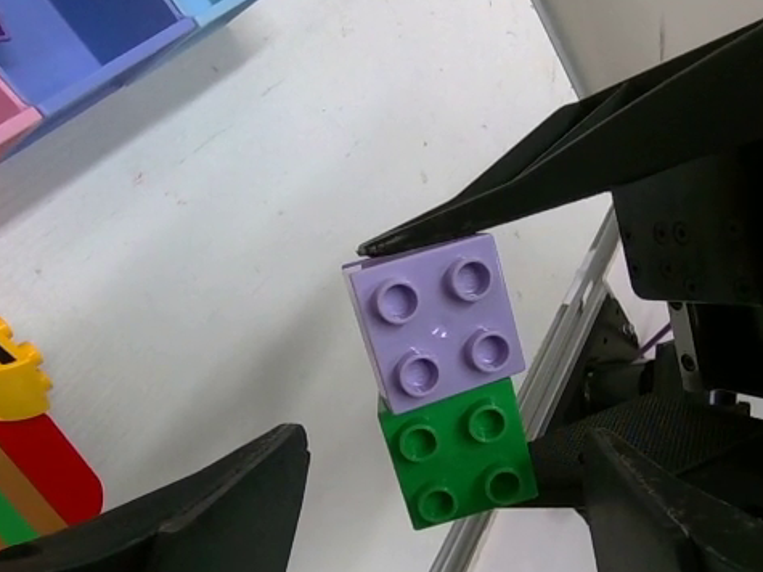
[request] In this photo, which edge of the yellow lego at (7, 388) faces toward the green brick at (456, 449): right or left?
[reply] Right.
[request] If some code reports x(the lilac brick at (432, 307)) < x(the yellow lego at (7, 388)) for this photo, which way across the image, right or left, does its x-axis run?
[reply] Left.
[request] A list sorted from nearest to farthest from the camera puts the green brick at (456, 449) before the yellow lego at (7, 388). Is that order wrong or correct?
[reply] Correct.
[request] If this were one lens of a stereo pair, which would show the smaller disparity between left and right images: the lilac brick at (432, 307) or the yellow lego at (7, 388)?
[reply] The yellow lego.
